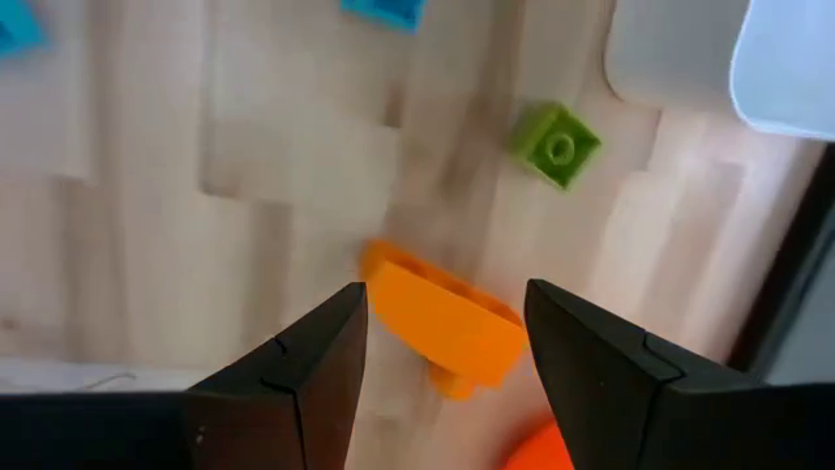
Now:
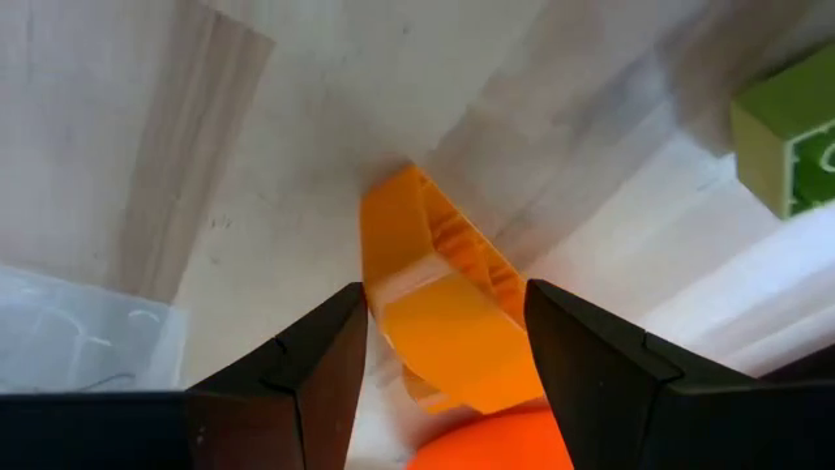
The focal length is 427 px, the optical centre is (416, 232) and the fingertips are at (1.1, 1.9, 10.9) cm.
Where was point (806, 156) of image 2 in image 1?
[542, 153]
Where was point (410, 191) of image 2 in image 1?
[377, 252]
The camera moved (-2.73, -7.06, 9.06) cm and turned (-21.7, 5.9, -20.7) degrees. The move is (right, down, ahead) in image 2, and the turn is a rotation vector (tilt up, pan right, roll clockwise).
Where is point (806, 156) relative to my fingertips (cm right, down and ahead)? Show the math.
Match in image 1: (542, 153)
Lens distortion: small
Without the rotation = (542, 153) rotated by (21.7, -5.9, 20.7) degrees = (562, 24)
Shift in x = 562 - 806 = -244 px
Pixels from centre = 562 - 416 = 146 px
Depth = (focal length * move right - pixels from centre * move ahead) / shift = (427 * (-2.73) - 146 * 9.06) / (-244) = (-1165.71 - 1322.76) / (-244) = -2488.47 / (-244) = 10.2 cm
Right of the camera ≈ 9.5 cm
Down from the camera ≈ -1.8 cm
Offset = (right, down, depth) - fingertips = (9.5, -1.8, 10.2) - (1.1, 1.9, 10.9) = (8.4, -3.7, -0.7) cm
Between the fingers? no
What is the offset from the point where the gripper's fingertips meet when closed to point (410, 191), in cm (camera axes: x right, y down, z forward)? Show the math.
Match in image 1: (377, 252)
Lens distortion: small
Without the rotation = (377, 252) rotated by (21.7, -5.9, 20.7) degrees = (354, 62)
Shift in y = 62 - 191 = -129 px
Pixels from centre = 62 - 232 = -170 px
Depth = (focal length * move down - pixels from centre * move ahead) / shift = (427 * (-7.06) - (-170) * 9.06) / (-129) = (-3014.62 - (-1540.2)) / (-129) = -1474.42 / (-129) = 11.4 cm
Right of the camera = (x - centre x) * depth / focal length = (410 - 416) * 11.4 / 427 = -0.2 cm
Down from the camera = (y - centre y) * depth / focal length = (191 - 232) * 11.4 / 427 = -1.1 cm
Offset = (right, down, depth) - fingertips = (-0.2, -1.1, 11.4) - (1.1, 1.9, 10.9) = (-1.3, -3.0, 0.5) cm
Between the fingers? no
